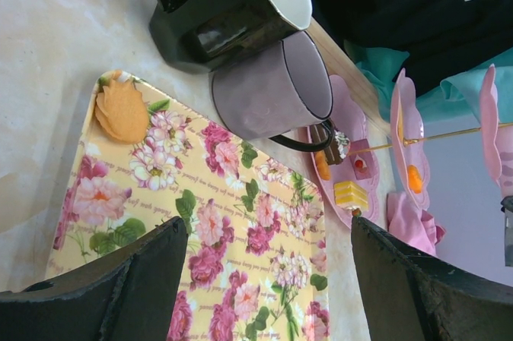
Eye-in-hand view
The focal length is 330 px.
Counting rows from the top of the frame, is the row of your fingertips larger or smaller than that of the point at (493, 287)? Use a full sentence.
The row number is smaller for the fingertips.
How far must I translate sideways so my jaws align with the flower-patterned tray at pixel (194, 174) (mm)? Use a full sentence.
The TCP must translate sideways to align with the flower-patterned tray at pixel (194, 174), by 60 mm to the left.
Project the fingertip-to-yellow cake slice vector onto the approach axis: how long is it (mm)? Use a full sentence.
The approach depth from the fingertips to the yellow cake slice is about 209 mm.
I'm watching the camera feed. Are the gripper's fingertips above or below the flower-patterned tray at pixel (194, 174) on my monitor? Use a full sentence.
In the 2D image, the gripper's fingertips are below the flower-patterned tray at pixel (194, 174).
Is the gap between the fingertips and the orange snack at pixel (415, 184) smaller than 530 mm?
yes
